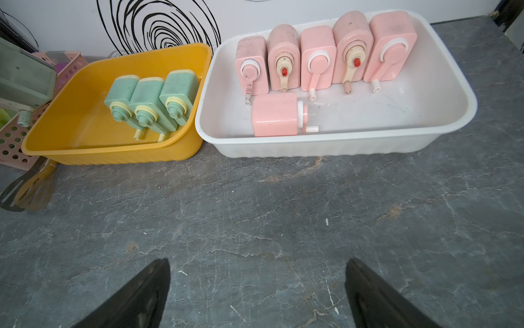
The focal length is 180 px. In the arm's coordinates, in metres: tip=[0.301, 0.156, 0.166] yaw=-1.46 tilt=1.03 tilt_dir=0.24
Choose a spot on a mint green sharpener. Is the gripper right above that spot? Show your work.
Mint green sharpener: pixel (181, 85)
Spot straight below the gripper: (285, 278)
Offset right in the image ≈ -0.148 m
Offset up in the image ≈ 0.262 m
Image right, in the arm's axes = (cos(yaw), sin(yaw)) = (cos(-1.46), sin(-1.46)) = (0.111, -0.994)
Image up, in the arm's axes = (-sin(yaw), cos(yaw)) = (0.994, 0.111)
Move = offset right · image right + offset up · image up = -0.148 · (0.111, -0.994) + 0.262 · (0.994, 0.111) = (0.244, 0.176) m
Goal = tip + move = (0.301, 0.156) + (0.244, 0.176) = (0.545, 0.332) m
Length of the move = √(0.244² + 0.176²) = 0.301 m
Lined up (within 0.02 m)? 0.301 ≥ 0.02, so no
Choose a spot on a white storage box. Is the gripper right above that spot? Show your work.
White storage box: pixel (424, 104)
Spot straight below the gripper: (285, 278)
Offset right in the image ≈ 0.227 m
Offset up in the image ≈ 0.209 m
Image right, in the arm's axes = (cos(yaw), sin(yaw)) = (cos(-1.46), sin(-1.46)) = (0.111, -0.994)
Image up, in the arm's axes = (-sin(yaw), cos(yaw)) = (0.994, 0.111)
Move = offset right · image right + offset up · image up = 0.227 · (0.111, -0.994) + 0.209 · (0.994, 0.111) = (0.233, -0.202) m
Goal = tip + move = (0.301, 0.156) + (0.233, -0.202) = (0.534, -0.046) m
Length of the move = √(0.233² + (-0.202)²) = 0.308 m
Lined up (within 0.02 m)? 0.308 ≥ 0.02, so no
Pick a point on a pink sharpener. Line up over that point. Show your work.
Pink sharpener: pixel (252, 48)
Spot straight below the gripper: (285, 278)
Offset right in the image ≈ -0.025 m
Offset up in the image ≈ 0.322 m
Image right, in the arm's axes = (cos(yaw), sin(yaw)) = (cos(-1.46), sin(-1.46)) = (0.111, -0.994)
Image up, in the arm's axes = (-sin(yaw), cos(yaw)) = (0.994, 0.111)
Move = offset right · image right + offset up · image up = -0.025 · (0.111, -0.994) + 0.322 · (0.994, 0.111) = (0.317, 0.061) m
Goal = tip + move = (0.301, 0.156) + (0.317, 0.061) = (0.618, 0.217) m
Length of the move = √(0.317² + 0.061²) = 0.323 m
Already lined up (within 0.02 m)? 0.323 ≥ 0.02, so no
